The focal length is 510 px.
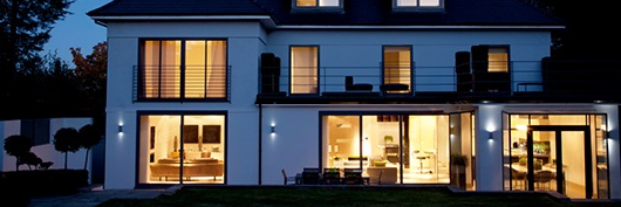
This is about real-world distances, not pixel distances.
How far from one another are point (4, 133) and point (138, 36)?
5.34 m

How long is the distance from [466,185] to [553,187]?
91.8 inches

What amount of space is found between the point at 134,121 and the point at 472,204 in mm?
10123

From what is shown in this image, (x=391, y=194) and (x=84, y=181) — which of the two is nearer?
(x=391, y=194)

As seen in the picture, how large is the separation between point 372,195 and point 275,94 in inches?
196

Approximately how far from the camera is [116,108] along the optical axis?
15.7 meters

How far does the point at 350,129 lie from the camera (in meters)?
15.8

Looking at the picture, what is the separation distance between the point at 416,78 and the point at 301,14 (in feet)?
15.0

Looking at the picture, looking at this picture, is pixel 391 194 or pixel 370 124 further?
pixel 370 124

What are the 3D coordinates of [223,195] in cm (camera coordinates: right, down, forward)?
(-205, 218, 1213)

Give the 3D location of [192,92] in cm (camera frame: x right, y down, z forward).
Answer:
(-359, -32, 1578)

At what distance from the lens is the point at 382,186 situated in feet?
42.3

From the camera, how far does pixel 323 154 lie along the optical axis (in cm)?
1568

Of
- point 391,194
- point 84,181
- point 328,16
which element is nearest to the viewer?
point 391,194

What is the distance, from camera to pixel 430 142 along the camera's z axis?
1566 cm

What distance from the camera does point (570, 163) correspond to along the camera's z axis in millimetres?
14071

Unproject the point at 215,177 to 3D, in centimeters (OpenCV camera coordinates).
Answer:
(-288, 223, 1558)

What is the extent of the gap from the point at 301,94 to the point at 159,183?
5237mm

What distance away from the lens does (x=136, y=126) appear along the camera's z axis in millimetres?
15592

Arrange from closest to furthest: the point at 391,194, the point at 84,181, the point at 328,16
the point at 391,194, the point at 84,181, the point at 328,16

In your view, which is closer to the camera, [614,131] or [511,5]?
[614,131]

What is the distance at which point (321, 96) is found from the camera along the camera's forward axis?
50.9ft

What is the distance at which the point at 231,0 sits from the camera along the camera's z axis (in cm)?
1579
